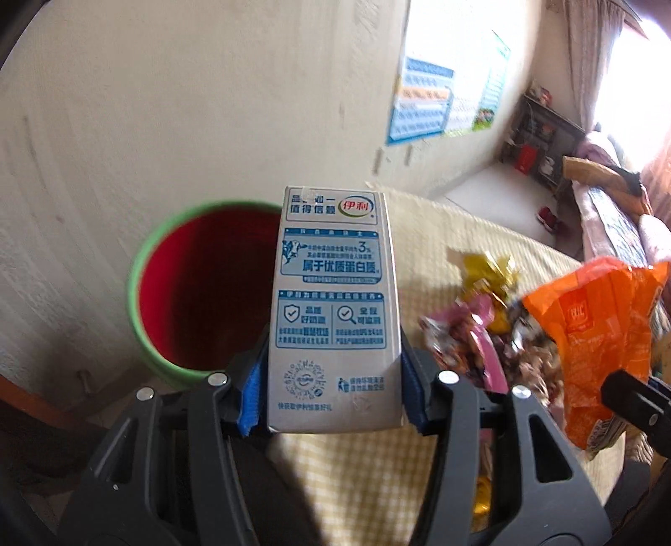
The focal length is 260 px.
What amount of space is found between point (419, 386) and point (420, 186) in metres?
1.110

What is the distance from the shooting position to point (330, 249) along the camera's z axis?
109 mm

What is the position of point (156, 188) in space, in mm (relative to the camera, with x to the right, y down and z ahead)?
(-293, -124, 339)

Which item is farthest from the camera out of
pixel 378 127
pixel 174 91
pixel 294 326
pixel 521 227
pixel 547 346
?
pixel 521 227

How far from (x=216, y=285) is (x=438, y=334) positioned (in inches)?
13.25

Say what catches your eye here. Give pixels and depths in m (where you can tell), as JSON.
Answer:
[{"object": "white-and-blue milk carton", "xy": [334, 303], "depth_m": 0.100}, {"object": "orange snack bag", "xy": [596, 332]}, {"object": "checked tablecloth", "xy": [361, 471], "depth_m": 0.160}]

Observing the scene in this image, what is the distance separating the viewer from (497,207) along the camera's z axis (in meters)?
1.346

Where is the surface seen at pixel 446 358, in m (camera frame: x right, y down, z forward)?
(0.097, 0.083, 0.199)

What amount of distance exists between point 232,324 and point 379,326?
1.184ft

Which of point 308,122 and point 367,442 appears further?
point 308,122

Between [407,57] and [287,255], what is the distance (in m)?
0.716

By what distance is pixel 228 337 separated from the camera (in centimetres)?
37.8

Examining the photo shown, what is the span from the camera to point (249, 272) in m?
0.408

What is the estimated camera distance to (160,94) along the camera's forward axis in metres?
0.246

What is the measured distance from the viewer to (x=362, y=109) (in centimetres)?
54.7

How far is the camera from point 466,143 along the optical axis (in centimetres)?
114.8

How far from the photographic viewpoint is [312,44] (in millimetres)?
347

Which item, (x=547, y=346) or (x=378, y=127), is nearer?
(x=547, y=346)
